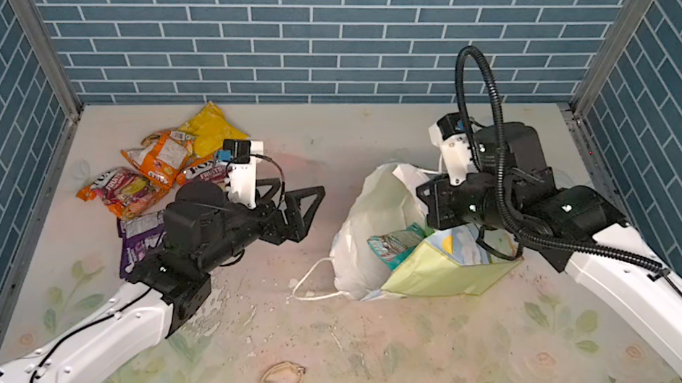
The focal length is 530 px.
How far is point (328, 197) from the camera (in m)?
0.757
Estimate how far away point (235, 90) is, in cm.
126.5
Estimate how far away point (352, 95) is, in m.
1.268
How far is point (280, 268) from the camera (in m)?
0.983
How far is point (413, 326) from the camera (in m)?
0.910
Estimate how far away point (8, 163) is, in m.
1.027
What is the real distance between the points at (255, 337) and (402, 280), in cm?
28.2
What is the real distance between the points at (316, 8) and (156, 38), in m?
0.354
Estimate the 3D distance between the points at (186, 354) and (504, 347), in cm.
52.6
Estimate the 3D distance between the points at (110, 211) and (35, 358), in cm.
57.0
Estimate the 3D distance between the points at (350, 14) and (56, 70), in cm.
65.7
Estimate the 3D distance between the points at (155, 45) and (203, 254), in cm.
64.7
